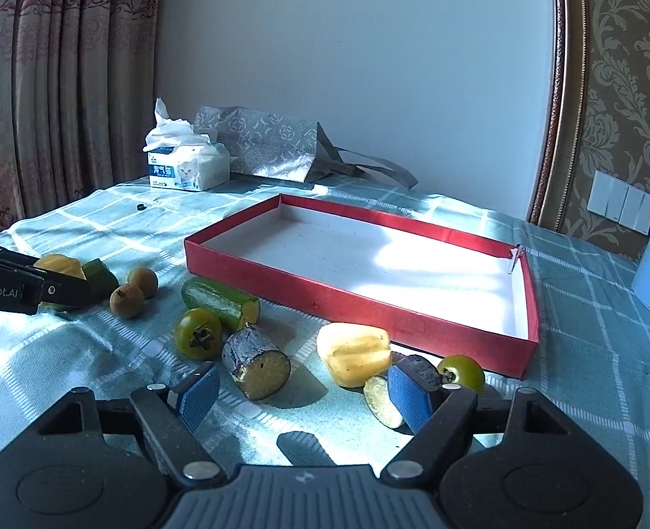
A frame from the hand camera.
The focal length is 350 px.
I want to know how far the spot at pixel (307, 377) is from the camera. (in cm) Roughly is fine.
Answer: 22
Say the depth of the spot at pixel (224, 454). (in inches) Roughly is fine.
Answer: 6
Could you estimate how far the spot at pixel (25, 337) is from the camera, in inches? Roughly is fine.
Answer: 8
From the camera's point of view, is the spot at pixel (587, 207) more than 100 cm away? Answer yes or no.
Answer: No
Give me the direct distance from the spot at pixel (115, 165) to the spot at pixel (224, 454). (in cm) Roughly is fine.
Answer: 114
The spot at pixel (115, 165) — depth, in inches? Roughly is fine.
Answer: 39
